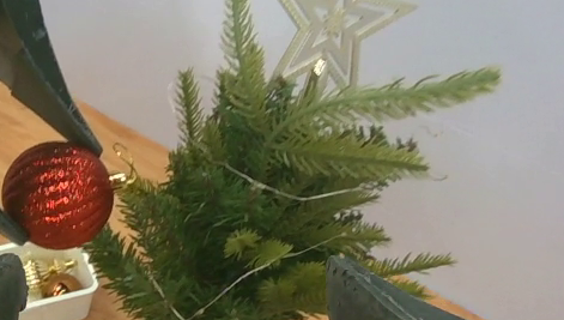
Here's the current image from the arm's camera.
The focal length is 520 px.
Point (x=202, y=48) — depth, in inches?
It's roughly 29.6 in from the lens.
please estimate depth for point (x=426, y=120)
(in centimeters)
Somewhere near 65.9 cm.
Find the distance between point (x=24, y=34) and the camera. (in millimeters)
205 mm from the camera.
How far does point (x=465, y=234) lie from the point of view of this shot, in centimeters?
Estimated at 70.2 cm.
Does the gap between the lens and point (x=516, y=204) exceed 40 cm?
yes
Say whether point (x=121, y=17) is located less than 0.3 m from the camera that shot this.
no
